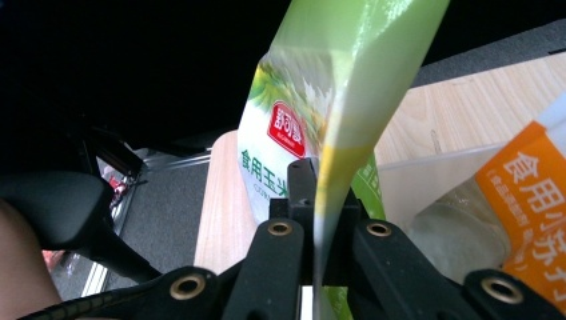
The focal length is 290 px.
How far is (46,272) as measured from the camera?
0.254m

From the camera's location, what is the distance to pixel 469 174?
18.5 cm

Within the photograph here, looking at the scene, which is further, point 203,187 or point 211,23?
point 203,187

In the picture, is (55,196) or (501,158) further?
(55,196)

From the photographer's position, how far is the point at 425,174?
0.185 m

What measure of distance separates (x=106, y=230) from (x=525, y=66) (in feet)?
1.768

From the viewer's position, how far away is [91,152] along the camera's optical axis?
3.803ft

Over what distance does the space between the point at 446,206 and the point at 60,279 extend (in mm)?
1428

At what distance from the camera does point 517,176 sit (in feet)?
0.451

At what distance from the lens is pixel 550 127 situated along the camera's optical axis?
131 millimetres

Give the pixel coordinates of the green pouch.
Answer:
[334,100]

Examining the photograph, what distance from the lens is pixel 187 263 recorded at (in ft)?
3.314

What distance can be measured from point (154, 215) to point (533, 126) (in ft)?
4.099

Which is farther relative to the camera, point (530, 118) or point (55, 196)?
point (55, 196)

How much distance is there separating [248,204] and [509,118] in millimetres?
269

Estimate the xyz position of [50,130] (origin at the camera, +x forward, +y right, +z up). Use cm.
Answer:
(106.7, -86.2, 11.1)

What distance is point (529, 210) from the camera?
0.132 meters

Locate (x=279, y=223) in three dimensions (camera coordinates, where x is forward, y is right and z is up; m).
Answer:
(0.074, -0.001, -0.016)
